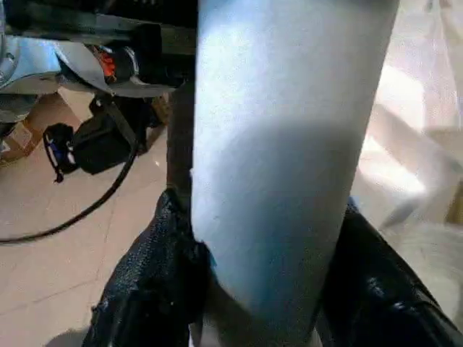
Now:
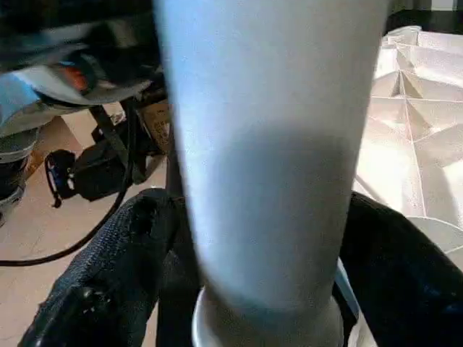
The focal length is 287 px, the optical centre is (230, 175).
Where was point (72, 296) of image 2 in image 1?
on the gripper
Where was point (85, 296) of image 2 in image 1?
on the gripper
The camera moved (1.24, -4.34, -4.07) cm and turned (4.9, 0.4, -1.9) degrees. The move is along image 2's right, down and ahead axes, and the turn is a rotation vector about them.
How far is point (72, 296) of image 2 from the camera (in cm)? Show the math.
Same point in image 1: it moves with the camera, so can't triangulate
Depth by eye ≈ 5.4 cm
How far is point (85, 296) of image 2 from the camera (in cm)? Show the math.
Same point in image 1: it moves with the camera, so can't triangulate
Depth by eye ≈ 5.5 cm
